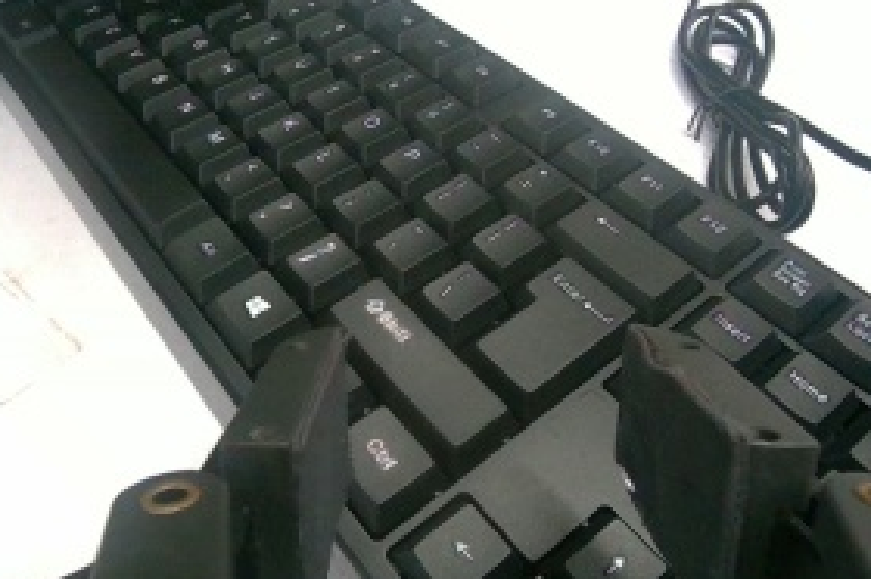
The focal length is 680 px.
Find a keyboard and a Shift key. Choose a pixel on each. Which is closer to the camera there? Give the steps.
Keyboard: at (337, 175), depth: about 17.9 cm
Shift key: at (452, 412), depth: about 13.8 cm
Depths: 13.8 < 17.9
Answer: Shift key
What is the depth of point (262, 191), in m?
0.18
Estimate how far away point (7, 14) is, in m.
0.24
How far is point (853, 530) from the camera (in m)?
0.06
